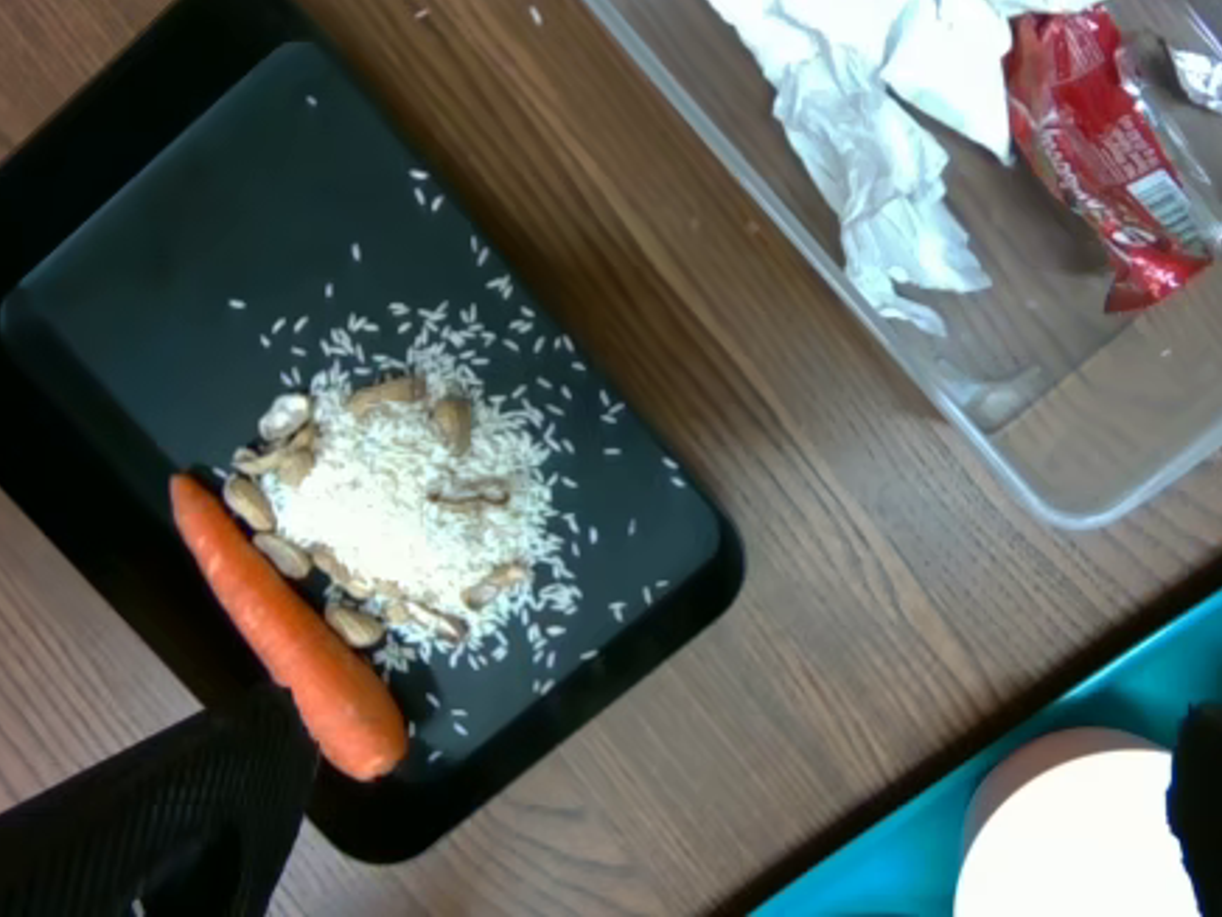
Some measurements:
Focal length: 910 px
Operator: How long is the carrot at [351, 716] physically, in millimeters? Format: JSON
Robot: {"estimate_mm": 130}
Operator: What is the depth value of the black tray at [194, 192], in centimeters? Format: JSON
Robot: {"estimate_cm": 33.1}
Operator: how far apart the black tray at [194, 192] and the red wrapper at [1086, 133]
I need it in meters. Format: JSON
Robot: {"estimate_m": 0.319}
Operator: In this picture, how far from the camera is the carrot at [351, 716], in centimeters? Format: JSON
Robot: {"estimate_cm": 32.6}
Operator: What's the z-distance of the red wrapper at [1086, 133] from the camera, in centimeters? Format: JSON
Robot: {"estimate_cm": 31.0}
